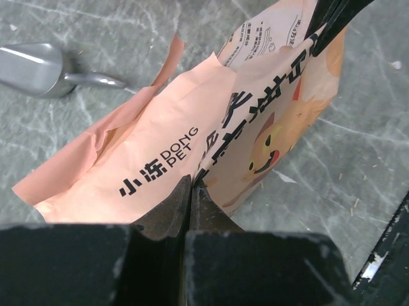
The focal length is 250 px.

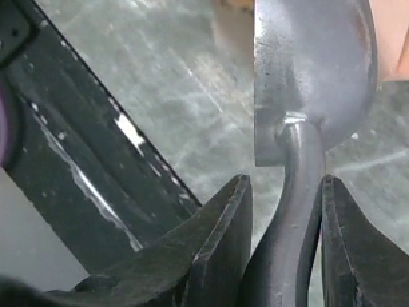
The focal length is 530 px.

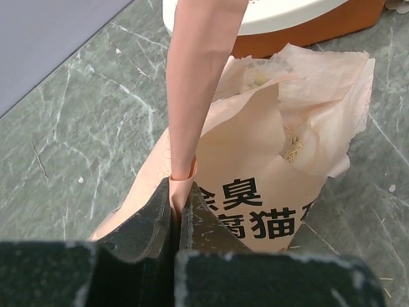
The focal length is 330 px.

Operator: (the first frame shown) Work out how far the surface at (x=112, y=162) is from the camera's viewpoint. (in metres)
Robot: Its depth is about 0.173 meters.
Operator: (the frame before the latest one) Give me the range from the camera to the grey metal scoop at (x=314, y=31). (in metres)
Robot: Approximately 0.153 meters.
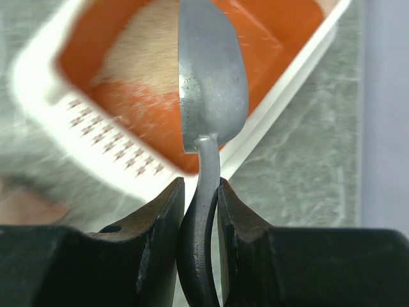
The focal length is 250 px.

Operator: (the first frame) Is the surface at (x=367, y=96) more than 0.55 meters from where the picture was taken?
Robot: no
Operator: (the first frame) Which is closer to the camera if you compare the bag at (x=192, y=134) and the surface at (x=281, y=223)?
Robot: That would be the bag at (x=192, y=134).
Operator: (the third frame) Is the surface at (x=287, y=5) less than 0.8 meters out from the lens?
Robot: yes
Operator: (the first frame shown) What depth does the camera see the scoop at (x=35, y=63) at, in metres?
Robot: Maybe 0.383 meters.
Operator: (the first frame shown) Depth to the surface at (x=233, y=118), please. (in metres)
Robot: It's roughly 0.129 meters from the lens.
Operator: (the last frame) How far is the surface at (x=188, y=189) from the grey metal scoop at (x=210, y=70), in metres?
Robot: Roughly 0.187 meters in a straight line.
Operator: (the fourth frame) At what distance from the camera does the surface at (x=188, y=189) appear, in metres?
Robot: Somewhere near 0.298 meters.
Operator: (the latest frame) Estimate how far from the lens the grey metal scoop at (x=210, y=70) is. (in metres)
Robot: Somewhere near 0.135 meters.
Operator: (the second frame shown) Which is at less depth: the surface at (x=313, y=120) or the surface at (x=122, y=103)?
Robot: Closer: the surface at (x=313, y=120)
